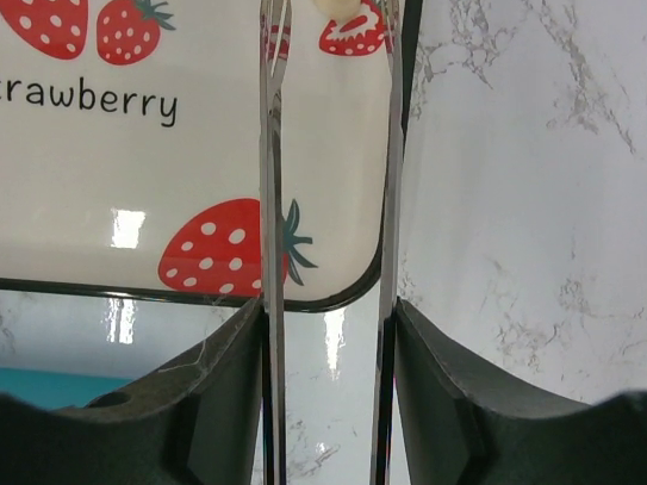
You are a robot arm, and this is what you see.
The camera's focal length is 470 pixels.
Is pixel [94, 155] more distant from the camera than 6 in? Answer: yep
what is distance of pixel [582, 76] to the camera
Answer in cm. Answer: Estimated at 27.3 cm.
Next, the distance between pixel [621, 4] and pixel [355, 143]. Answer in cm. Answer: I get 17.8 cm.
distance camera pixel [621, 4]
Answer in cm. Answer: Pixel [621, 4] sits about 26.8 cm away.
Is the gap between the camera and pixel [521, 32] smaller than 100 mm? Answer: nope
